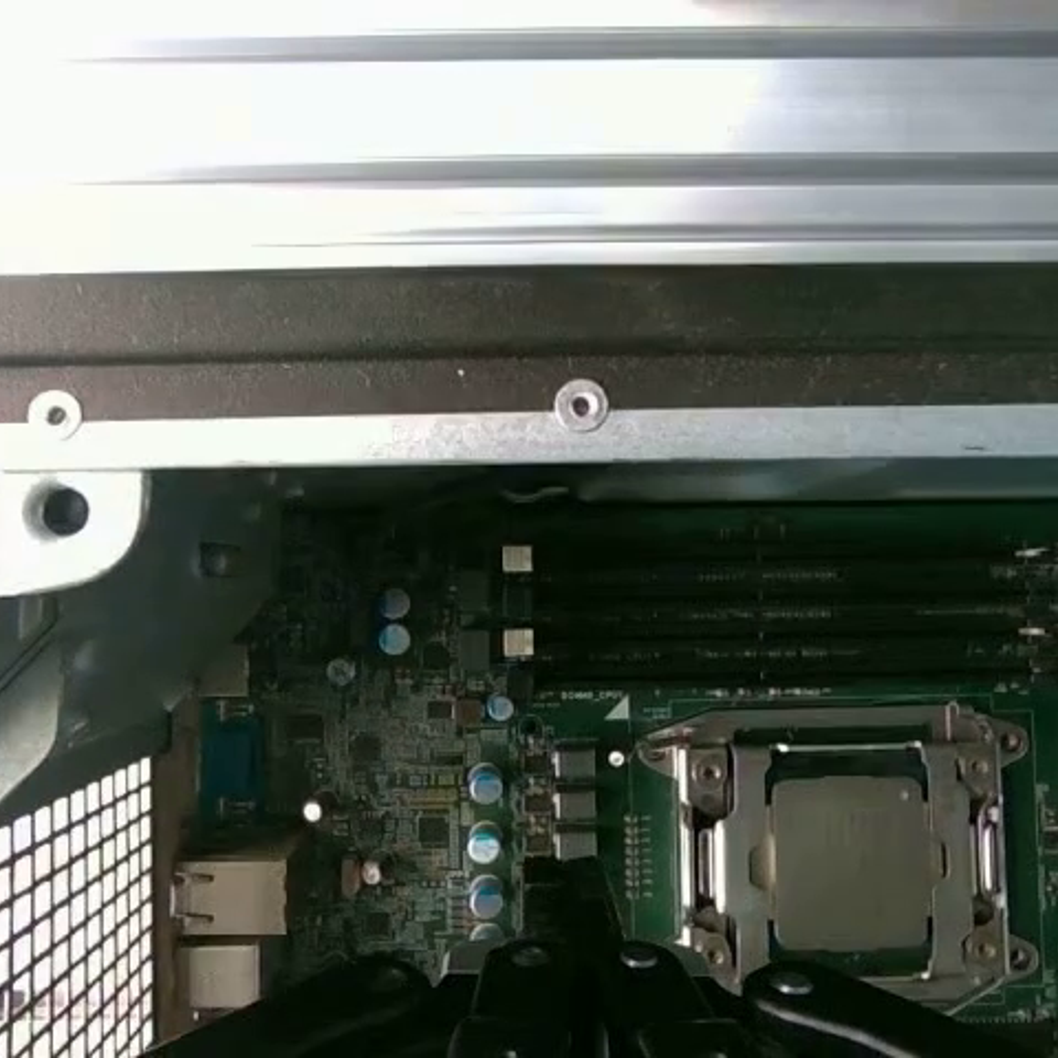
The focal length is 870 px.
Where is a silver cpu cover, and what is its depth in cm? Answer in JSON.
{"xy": [838, 825], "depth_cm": 21.8}
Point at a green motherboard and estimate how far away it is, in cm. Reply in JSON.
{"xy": [470, 671], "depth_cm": 22.8}
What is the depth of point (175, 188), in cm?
25.8
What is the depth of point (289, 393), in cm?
8.2
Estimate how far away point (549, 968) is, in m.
0.105
